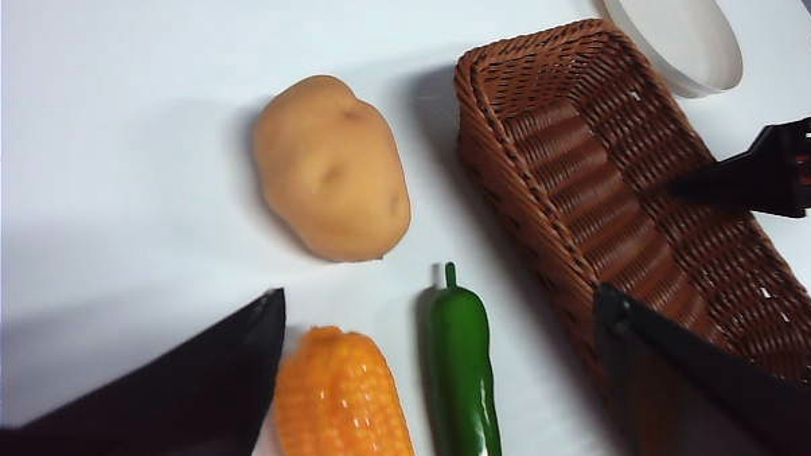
Q: How far are the pincers' tips from the potato, in millimetres? Roughly is fine. Answer in a sentence.
A: The potato is located 148 mm from the end effector's fingertips.
